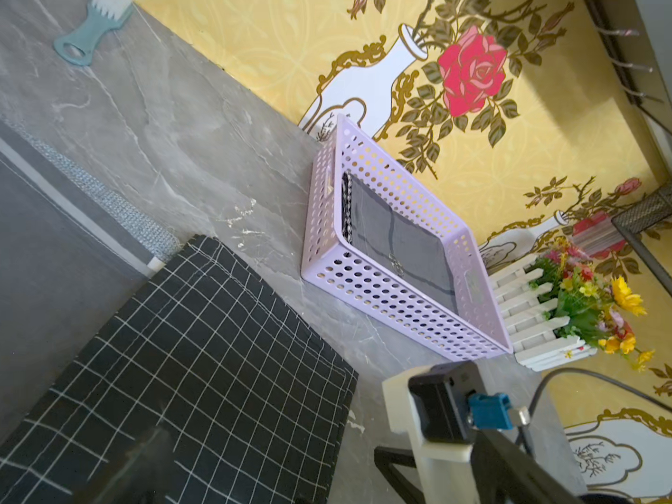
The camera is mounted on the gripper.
Along the gripper's pointing direction, how far is the fingertip plane from the pillowcase seen at x=203, y=358? (in cm)
12.8
How far apart sideways are the gripper tips and the pillowcase seen at x=203, y=358, and in what direction? (in cm)
8.8 left
